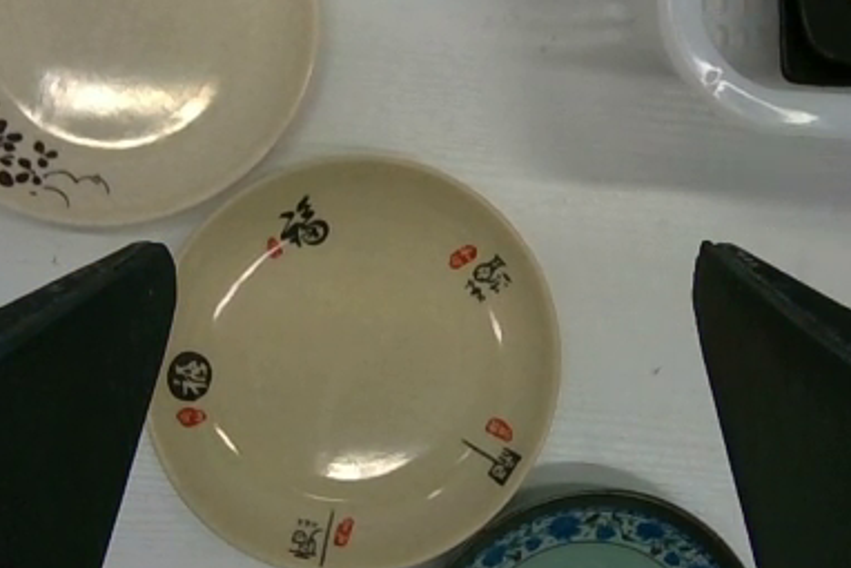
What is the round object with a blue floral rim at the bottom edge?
A dish
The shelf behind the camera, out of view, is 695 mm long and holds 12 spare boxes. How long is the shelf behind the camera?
The shelf behind the camera is 695 mm long.
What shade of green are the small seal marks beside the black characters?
They are red, not green.
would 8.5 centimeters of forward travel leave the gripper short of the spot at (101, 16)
yes
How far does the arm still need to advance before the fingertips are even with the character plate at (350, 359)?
6.7 centimeters
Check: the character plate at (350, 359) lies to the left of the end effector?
yes
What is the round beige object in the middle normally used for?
Serving food
